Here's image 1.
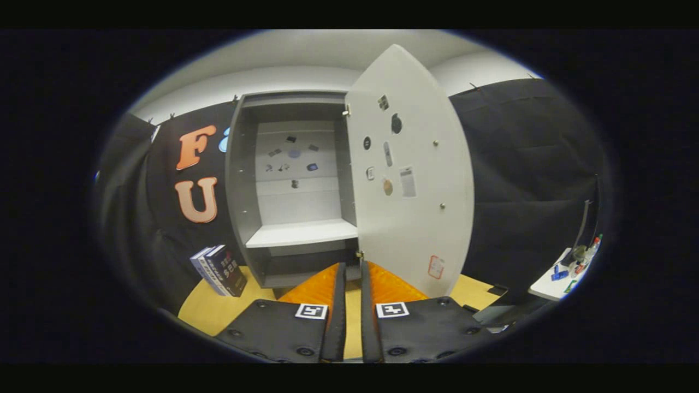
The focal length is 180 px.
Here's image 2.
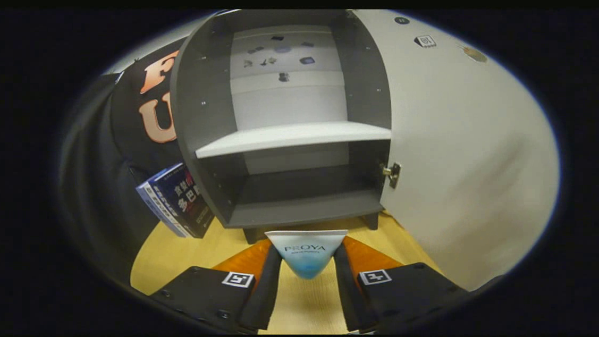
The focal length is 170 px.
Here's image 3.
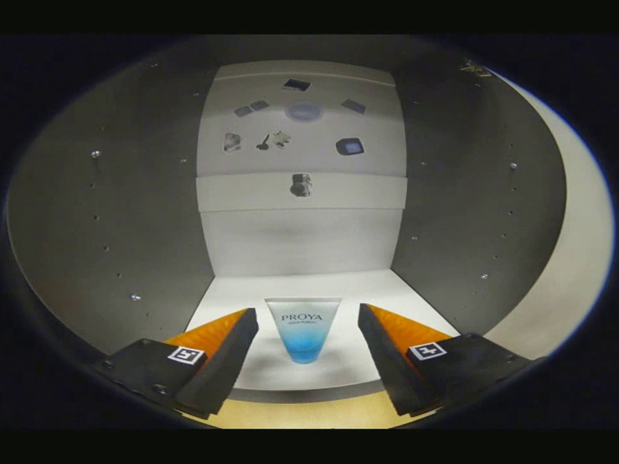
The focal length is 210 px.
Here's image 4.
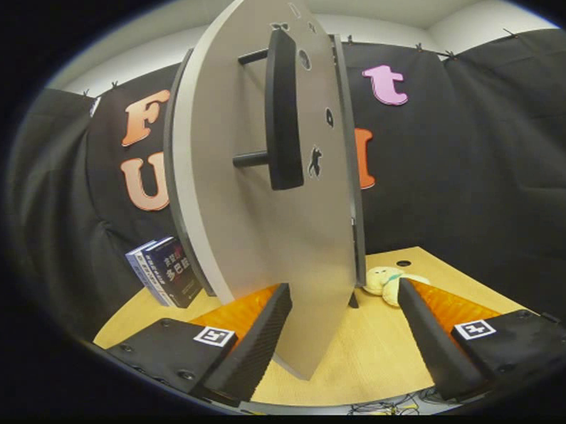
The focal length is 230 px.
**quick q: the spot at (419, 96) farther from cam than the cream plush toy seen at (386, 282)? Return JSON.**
{"answer": true}

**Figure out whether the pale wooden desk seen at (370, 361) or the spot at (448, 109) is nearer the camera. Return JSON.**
{"answer": "pale wooden desk seen at (370, 361)"}

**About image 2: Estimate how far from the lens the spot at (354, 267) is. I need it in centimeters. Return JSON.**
{"answer_cm": 8.2}

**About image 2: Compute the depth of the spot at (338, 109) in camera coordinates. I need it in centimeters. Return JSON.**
{"answer_cm": 36.5}

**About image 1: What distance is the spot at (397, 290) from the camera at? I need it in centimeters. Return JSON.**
{"answer_cm": 9.4}

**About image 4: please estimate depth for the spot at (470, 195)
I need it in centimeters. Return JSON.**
{"answer_cm": 90.6}

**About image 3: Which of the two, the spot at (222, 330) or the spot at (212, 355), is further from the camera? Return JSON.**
{"answer": "spot at (222, 330)"}

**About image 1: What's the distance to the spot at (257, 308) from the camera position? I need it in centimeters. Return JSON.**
{"answer_cm": 6.1}

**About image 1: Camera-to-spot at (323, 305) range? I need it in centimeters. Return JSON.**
{"answer_cm": 7.4}

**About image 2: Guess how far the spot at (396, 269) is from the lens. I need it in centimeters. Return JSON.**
{"answer_cm": 6.5}

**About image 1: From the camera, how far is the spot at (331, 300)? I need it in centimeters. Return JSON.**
{"answer_cm": 8.5}

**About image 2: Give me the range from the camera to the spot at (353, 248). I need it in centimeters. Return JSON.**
{"answer_cm": 11.0}

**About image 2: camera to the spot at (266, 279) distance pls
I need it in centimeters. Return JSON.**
{"answer_cm": 7.3}

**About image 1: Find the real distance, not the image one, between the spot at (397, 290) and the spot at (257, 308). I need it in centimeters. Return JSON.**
{"answer_cm": 8.3}

